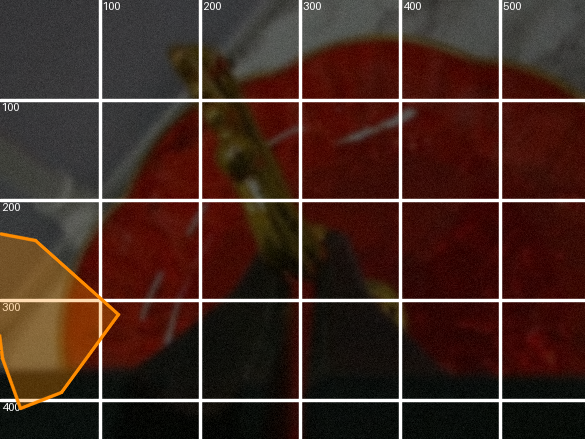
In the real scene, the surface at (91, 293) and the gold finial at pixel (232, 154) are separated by 98mm, point to point.
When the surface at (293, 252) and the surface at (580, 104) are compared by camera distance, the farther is the surface at (580, 104).
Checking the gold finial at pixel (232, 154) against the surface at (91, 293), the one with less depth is the gold finial at pixel (232, 154).
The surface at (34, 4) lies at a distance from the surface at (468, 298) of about 384mm.
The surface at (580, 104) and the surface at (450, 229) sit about 48mm from each other.
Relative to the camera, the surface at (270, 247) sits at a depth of 123mm.
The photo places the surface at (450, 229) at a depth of 191mm.
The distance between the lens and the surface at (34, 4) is 458mm.
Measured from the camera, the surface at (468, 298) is 185mm away.
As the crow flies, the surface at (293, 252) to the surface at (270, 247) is 4mm.
